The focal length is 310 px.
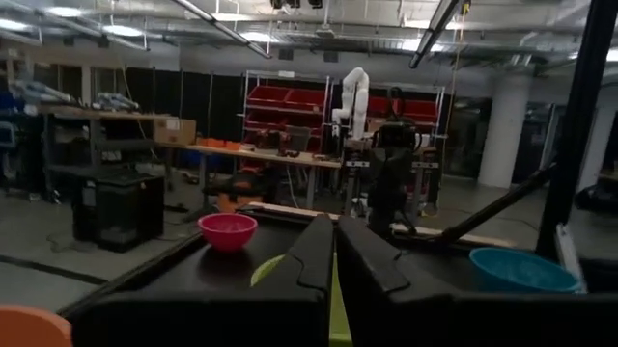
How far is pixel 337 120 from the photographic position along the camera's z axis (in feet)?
8.343

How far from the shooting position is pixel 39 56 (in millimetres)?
3857

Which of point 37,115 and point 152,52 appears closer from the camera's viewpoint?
point 37,115

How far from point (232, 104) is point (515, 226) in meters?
3.628

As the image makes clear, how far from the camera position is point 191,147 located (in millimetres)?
2732

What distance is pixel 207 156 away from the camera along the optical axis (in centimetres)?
311.6

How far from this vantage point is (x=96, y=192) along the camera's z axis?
7.221 ft

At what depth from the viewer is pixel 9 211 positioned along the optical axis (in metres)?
2.690

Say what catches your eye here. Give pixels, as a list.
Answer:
- yellow-green bowl (262, 271)

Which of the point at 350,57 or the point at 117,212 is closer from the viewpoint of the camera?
the point at 117,212

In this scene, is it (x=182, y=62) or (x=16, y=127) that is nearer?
(x=16, y=127)

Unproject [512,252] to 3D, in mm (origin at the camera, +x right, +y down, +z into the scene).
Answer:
(386, 146, 595)

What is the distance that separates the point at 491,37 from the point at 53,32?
580.4 centimetres

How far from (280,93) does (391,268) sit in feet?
12.786

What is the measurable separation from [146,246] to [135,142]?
1.364m

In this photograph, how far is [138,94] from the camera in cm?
399.2

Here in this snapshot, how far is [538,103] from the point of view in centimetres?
424.9

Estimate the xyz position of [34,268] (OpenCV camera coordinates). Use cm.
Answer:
(-167.2, 55.7, 186.7)
